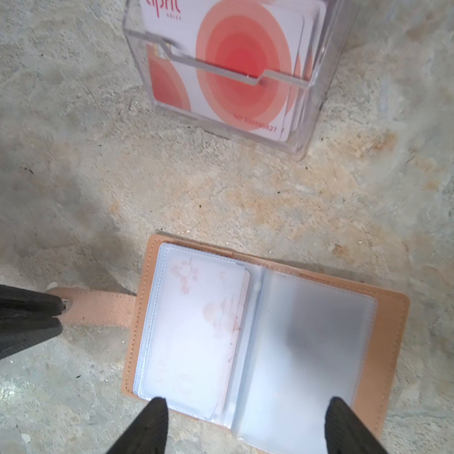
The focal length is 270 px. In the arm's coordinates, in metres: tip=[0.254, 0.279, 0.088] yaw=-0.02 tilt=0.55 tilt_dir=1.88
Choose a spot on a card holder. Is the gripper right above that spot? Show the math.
Card holder: pixel (259, 338)
Where the gripper would land: (267, 352)
Offset right in the picture ≈ -0.005 m
Offset up in the picture ≈ 0.007 m
Picture right, in the arm's axes = (cos(yaw), sin(yaw)) = (cos(-0.02), sin(-0.02)) = (1.000, -0.020)
Picture up, in the arm's axes = (-sin(yaw), cos(yaw)) = (0.020, 1.000)
Move = offset right × picture right + offset up × picture up = -0.005 × (1.000, -0.020) + 0.007 × (0.020, 1.000) = (-0.005, 0.007) m
Goal = tip + move = (0.254, 0.279) + (-0.005, 0.007) = (0.249, 0.286) m
Length of the move = √((-0.005)² + 0.007²) = 0.009 m
Lined up (within 0.02 m)? 0.009 < 0.02, so yes
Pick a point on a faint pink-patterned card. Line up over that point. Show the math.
Faint pink-patterned card: pixel (195, 321)
Where the gripper would land: (267, 352)
Offset right in the picture ≈ -0.046 m
Offset up in the picture ≈ 0.015 m
Picture right, in the arm's axes = (cos(yaw), sin(yaw)) = (cos(-0.02), sin(-0.02)) = (1.000, -0.020)
Picture up, in the arm's axes = (-sin(yaw), cos(yaw)) = (0.020, 1.000)
Move = offset right × picture right + offset up × picture up = -0.046 × (1.000, -0.020) + 0.015 × (0.020, 1.000) = (-0.046, 0.016) m
Goal = tip + move = (0.254, 0.279) + (-0.046, 0.016) = (0.208, 0.295) m
Length of the move = √((-0.046)² + 0.016²) = 0.049 m
Already lined up (within 0.02 m)? 0.049 ≥ 0.02, so no
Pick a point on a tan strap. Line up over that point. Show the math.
Tan strap: pixel (93, 308)
Where the gripper would land: (267, 352)
Offset right in the picture ≈ -0.123 m
Offset up in the picture ≈ 0.021 m
Picture right, in the arm's axes = (cos(yaw), sin(yaw)) = (cos(-0.02), sin(-0.02)) = (1.000, -0.020)
Picture up, in the arm's axes = (-sin(yaw), cos(yaw)) = (0.020, 1.000)
Move = offset right × picture right + offset up × picture up = -0.123 × (1.000, -0.020) + 0.021 × (0.020, 1.000) = (-0.123, 0.023) m
Goal = tip + move = (0.254, 0.279) + (-0.123, 0.023) = (0.131, 0.302) m
Length of the move = √((-0.123)² + 0.023²) = 0.125 m
Already lined up (within 0.02 m)? 0.125 ≥ 0.02, so no
